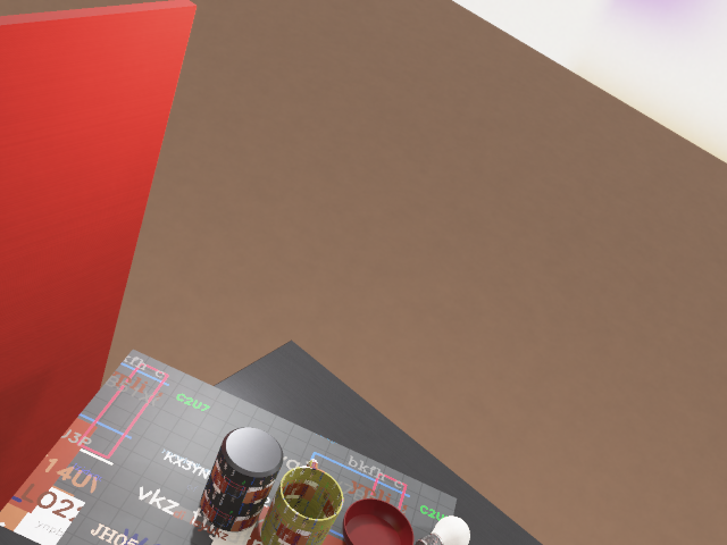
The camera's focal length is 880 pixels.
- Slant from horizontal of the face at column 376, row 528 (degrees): 0
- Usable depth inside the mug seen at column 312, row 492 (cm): 8.2
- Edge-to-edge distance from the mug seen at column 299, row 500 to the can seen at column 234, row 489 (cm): 0.7
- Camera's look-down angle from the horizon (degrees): 33
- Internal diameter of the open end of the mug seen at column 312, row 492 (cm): 7.3
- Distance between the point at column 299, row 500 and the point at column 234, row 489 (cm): 11.2
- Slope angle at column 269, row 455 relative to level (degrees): 0
